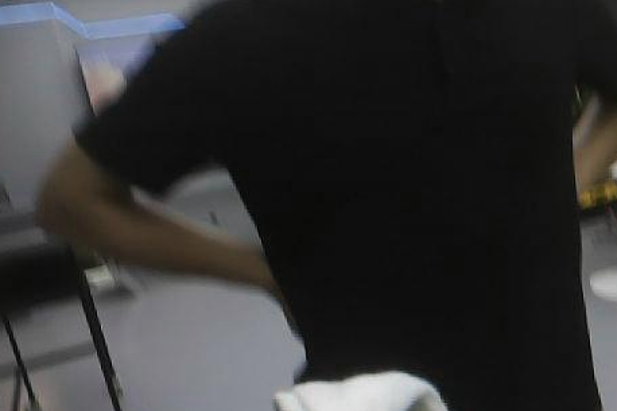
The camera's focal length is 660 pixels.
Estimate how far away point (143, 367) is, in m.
3.283
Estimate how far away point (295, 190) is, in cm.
63.0
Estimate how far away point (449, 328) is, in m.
0.663
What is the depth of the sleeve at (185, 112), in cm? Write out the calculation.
True span ≈ 11.1 cm
Edge pixels: (141, 70), (222, 147)
Span in pixels = √((222 − 141)² + (147 − 70)²) = 112 px
Depth = focal length × true span / span in pixels = 660 × 11.1 / 112 = 65.4 cm
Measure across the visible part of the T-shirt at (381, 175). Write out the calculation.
True span ≈ 51.8 cm
Edge pixels: (80, 132), (575, 203)
Span in pixels = √((575 − 80)² + (203 − 132)²) = 500 px
